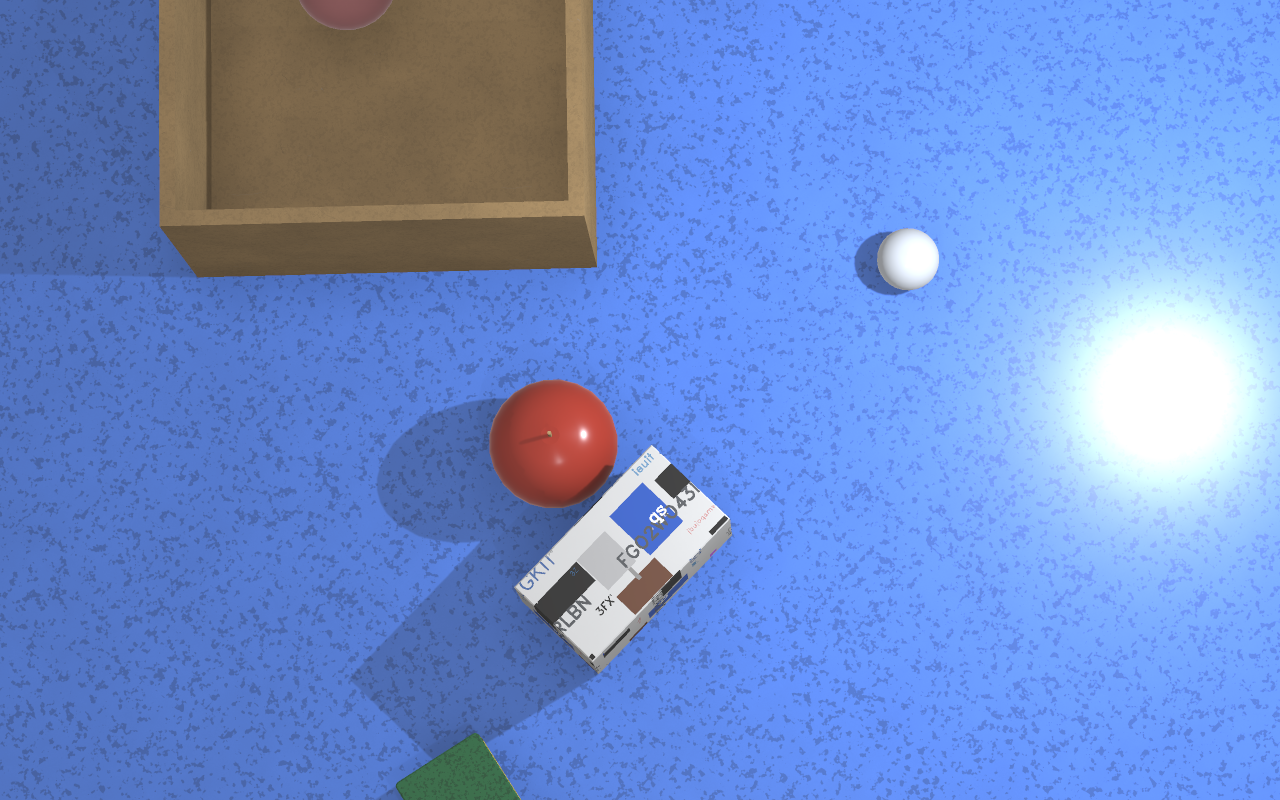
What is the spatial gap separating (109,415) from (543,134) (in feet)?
1.100

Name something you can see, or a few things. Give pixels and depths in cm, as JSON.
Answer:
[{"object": "ball", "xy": [908, 259], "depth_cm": 273.7}]

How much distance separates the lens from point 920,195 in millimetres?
2783

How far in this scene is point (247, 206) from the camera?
9.170 feet

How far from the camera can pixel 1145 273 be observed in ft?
9.087

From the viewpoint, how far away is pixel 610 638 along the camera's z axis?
8.735 ft

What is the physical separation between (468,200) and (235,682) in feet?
1.135

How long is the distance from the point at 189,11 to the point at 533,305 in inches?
11.48

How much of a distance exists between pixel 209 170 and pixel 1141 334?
0.612 m

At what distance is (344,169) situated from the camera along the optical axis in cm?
279.6

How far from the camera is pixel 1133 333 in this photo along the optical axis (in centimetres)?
276.4

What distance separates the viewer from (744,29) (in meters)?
2.804

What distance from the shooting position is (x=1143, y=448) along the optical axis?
2752 millimetres

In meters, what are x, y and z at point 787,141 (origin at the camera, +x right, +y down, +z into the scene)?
(0.096, -0.168, 2.792)

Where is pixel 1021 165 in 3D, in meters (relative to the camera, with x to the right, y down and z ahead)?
(0.247, -0.152, 2.784)
